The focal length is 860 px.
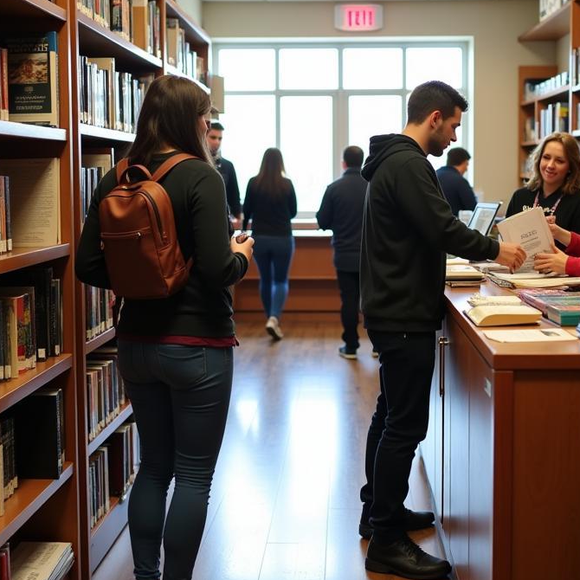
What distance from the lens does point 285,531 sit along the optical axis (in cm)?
318

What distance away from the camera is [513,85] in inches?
324

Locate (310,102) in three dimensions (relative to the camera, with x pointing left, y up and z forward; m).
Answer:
(-0.22, 1.97, 8.94)

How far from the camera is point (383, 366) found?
2.68m

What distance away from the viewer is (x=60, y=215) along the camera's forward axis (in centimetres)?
262

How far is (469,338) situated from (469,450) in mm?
307

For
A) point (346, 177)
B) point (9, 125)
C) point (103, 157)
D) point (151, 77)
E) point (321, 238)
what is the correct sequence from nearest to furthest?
1. point (9, 125)
2. point (103, 157)
3. point (151, 77)
4. point (346, 177)
5. point (321, 238)

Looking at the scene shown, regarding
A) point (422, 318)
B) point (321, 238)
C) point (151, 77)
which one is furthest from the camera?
point (321, 238)

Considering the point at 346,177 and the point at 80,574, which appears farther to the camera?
the point at 346,177

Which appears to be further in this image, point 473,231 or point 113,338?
point 113,338

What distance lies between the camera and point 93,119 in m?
3.05

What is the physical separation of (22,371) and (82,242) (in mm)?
413

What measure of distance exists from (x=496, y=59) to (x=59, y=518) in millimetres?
6796

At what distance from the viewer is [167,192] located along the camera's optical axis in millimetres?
2152

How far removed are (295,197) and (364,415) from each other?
2417 mm

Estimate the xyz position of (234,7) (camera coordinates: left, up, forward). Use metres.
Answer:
(0.55, 2.77, 8.34)

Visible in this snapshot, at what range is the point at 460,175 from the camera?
6568 mm

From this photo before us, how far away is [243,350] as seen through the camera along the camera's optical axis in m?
6.63

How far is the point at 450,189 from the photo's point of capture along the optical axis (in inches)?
248

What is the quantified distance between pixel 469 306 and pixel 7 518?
4.56 feet

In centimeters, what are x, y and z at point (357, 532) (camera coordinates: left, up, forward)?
(-25, -89, 315)

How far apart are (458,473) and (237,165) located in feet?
22.6

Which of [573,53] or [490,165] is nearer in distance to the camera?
[573,53]
